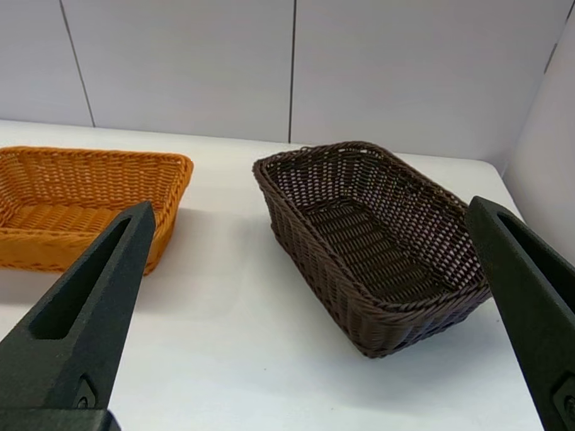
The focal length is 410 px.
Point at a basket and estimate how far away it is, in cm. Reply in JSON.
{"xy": [370, 231], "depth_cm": 53.0}
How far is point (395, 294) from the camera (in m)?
0.449
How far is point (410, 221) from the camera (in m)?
0.502
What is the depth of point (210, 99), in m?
0.716
